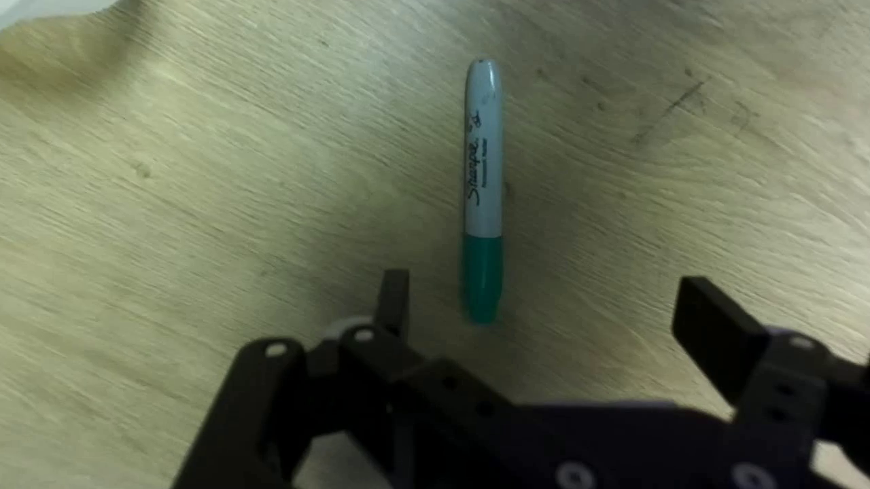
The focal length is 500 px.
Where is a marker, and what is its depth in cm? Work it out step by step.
Position in the image: (483, 191)
Opposite edges: (482, 59), (482, 323)
Size in pixels = 323 - 59 = 264 px
Actual size: about 14.0 cm
Distance = focal length * actual size / size in pixels = 500 * 14.0 / 264 = 26.5 cm
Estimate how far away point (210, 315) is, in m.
0.272
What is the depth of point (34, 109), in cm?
23.9
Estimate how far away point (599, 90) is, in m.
0.258
